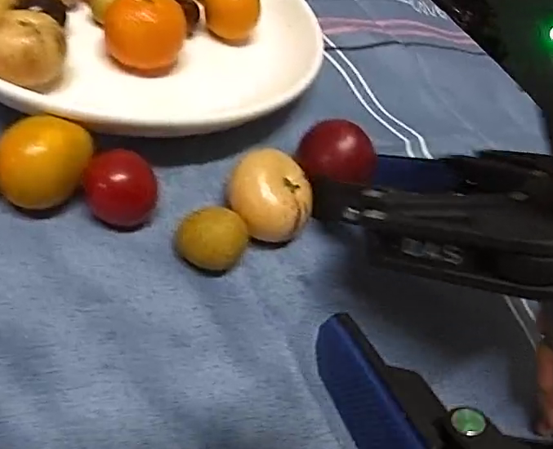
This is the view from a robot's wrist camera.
Operator: Tell me which of the spot at (243, 293) and the spot at (447, 129) is more distant from the lens.
Robot: spot at (447, 129)
Operator: Give me the direct distance from the spot at (70, 282) to the spot at (89, 446). (in cm) Just the number.
Robot: 6.4
Operator: Is it more than 9cm from the camera to the spot at (70, 282)? (Y/N)
Robot: Y
